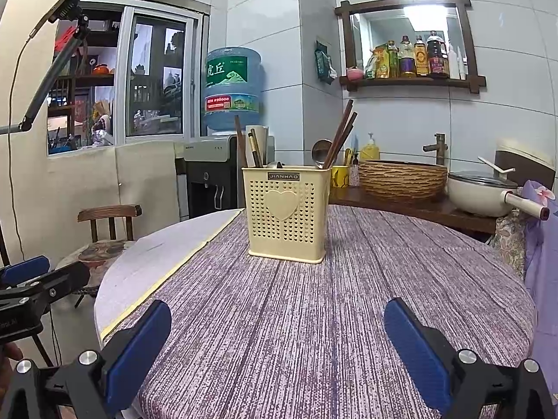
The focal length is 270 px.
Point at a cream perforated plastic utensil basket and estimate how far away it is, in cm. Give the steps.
Position in the image: (285, 200)
Edge pixels: (281, 259), (287, 167)
Size in the image = √((287 − 281)² + (259 − 167)²) = 92 px
True size ≈ 15.6 cm
Depth = focal length × true size / size in the image = 270 × 15.6 / 92 = 45.8 cm
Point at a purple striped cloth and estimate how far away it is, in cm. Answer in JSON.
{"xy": [277, 392], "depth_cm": 18.8}
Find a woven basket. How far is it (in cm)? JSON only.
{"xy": [386, 178], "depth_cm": 89.1}
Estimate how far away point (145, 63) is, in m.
0.988
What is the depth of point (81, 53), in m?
0.787
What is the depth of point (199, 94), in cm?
121.0
